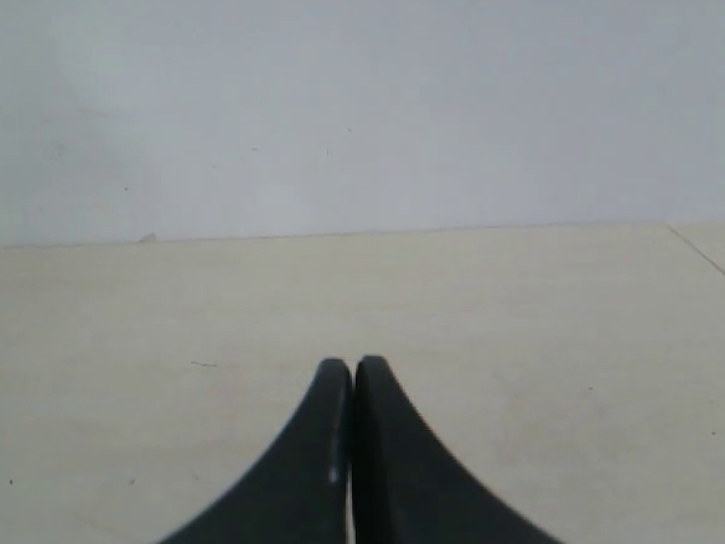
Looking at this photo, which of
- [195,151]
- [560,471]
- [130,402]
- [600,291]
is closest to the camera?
[560,471]

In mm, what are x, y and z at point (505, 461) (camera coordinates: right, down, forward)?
(87, 116, 384)

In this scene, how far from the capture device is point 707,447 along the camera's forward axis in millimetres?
388

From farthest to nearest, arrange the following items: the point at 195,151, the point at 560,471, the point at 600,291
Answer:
the point at 195,151, the point at 600,291, the point at 560,471

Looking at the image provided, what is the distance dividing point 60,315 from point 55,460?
0.206 meters

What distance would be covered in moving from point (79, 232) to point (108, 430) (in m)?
0.354

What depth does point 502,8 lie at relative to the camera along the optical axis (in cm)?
58.2

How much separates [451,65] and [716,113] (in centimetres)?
28.6

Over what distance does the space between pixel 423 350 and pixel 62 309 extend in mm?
344

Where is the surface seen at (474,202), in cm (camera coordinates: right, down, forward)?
(12.6, -7.9, 69.0)

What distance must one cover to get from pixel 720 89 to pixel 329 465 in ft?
2.281

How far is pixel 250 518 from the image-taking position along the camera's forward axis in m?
0.067

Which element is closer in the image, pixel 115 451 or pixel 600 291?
pixel 115 451

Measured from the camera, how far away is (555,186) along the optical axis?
0.681 metres

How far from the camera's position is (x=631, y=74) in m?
0.618

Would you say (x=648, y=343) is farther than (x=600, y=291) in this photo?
No

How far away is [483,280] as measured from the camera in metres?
0.593

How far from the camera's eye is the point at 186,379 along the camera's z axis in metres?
0.472

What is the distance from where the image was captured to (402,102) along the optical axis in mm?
628

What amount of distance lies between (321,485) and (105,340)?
0.501 metres

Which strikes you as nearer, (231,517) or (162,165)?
(231,517)

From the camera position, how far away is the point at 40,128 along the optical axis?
2.095ft

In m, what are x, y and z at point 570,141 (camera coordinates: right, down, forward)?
(0.224, -0.140, 0.655)
